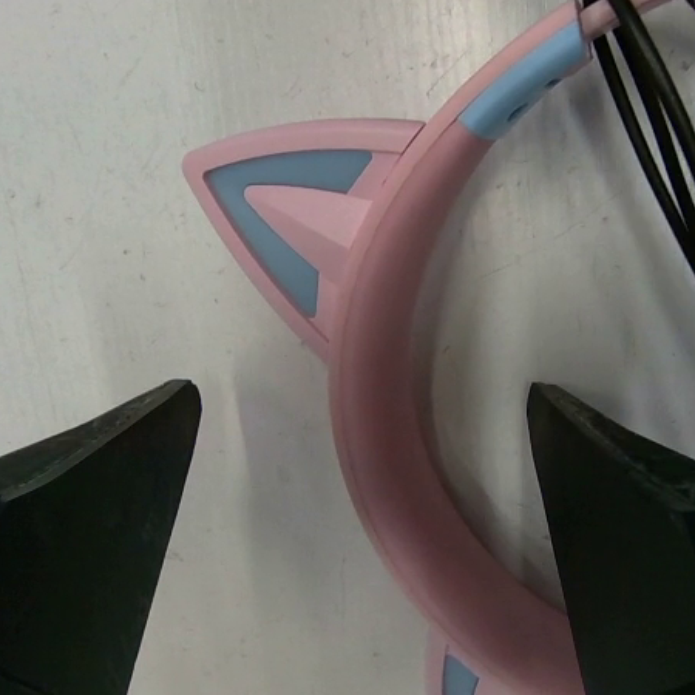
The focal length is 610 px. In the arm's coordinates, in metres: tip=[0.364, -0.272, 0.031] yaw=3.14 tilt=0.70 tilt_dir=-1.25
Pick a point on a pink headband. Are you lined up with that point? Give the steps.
Pink headband: pixel (329, 209)
Going straight down, the gripper lands at: (360, 398)
Gap right in the image: about -0.001 m
Gap up in the image: about 0.046 m
Image right, in the arm's axes = (cos(yaw), sin(yaw)) = (cos(3.14), sin(3.14)) = (-1.000, 0.002)
Image up, in the arm's axes = (-sin(yaw), cos(yaw)) = (-0.002, -1.000)
Move = gap right * image right + gap up * image up = -0.001 * (-1.000, 0.002) + 0.046 * (-0.002, -1.000) = (0.001, -0.046) m
Target = tip + move = (0.364, -0.272) + (0.001, -0.046) = (0.365, -0.318) m
Distance to move = sqrt(0.001^2 + (-0.046)^2) = 0.046 m
Lined up (within 0.02 m)? 0.046 >= 0.02, so no
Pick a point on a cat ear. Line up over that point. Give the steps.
Cat ear: pixel (286, 193)
Going straight down, the gripper lands at: (360, 398)
Gap right in the image: about -0.010 m
Gap up in the image: about 0.049 m
Image right, in the arm's axes = (cos(yaw), sin(yaw)) = (cos(3.14), sin(3.14)) = (-1.000, 0.002)
Image up, in the arm's axes = (-sin(yaw), cos(yaw)) = (-0.002, -1.000)
Move = gap right * image right + gap up * image up = -0.010 * (-1.000, 0.002) + 0.049 * (-0.002, -1.000) = (0.010, -0.049) m
Target = tip + move = (0.364, -0.272) + (0.010, -0.049) = (0.374, -0.321) m
Distance to move = sqrt(0.010^2 + (-0.049)^2) = 0.050 m
Lined up before the move (within 0.02 m)? 0.050 >= 0.02, so no
